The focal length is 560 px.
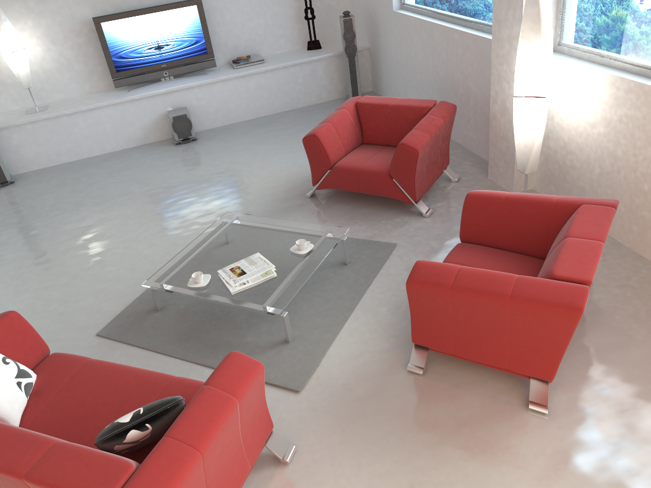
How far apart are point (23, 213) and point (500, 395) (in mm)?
5287

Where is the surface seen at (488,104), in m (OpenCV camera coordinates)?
(1.56, -1.34, 5.40)

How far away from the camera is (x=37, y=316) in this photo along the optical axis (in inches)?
173

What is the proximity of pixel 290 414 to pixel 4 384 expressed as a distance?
152 centimetres

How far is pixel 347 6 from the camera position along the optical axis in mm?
8080

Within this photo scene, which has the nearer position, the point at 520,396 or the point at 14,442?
the point at 14,442

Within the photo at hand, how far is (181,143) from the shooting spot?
7.31 m

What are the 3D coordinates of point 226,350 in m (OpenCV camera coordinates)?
(-0.66, 0.71, 3.76)

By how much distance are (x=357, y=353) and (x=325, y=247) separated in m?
0.91

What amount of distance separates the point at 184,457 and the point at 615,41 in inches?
150

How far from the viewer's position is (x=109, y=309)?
4356mm

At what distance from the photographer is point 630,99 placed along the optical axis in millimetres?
3770

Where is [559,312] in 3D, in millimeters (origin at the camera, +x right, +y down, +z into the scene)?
(1124, 328, 2705)

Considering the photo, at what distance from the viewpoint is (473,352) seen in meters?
3.19

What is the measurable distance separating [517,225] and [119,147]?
556 centimetres

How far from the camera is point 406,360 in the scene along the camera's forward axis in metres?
3.48

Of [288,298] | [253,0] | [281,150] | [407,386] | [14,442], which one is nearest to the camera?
[14,442]

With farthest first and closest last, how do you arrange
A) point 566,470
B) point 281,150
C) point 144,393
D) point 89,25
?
point 89,25, point 281,150, point 144,393, point 566,470

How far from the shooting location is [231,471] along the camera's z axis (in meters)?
2.62

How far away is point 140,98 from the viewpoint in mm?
7128

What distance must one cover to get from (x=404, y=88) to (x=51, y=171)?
454 centimetres

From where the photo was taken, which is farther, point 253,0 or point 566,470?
point 253,0
